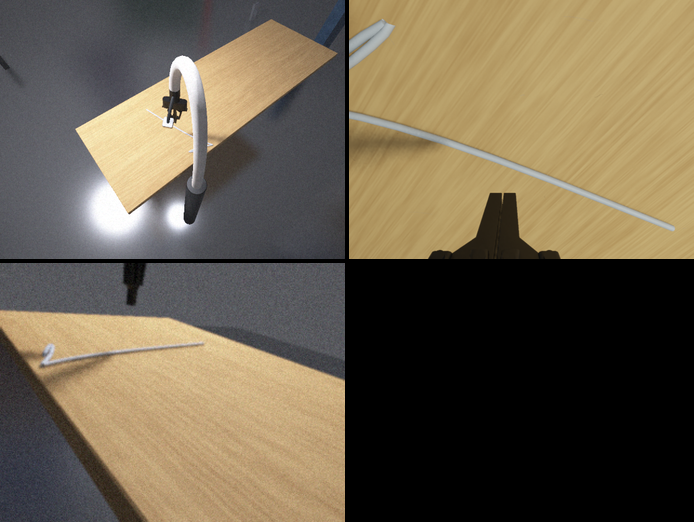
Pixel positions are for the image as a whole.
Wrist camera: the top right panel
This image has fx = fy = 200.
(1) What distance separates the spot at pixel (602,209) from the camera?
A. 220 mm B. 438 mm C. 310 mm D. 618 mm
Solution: A
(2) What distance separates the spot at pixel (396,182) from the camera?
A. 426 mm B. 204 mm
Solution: B
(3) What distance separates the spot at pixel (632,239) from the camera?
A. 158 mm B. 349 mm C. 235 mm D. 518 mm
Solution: C
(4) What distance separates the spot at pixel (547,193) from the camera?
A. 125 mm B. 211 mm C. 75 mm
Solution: B
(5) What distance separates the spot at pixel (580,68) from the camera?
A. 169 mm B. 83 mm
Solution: A
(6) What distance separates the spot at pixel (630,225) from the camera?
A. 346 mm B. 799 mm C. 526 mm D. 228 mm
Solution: D
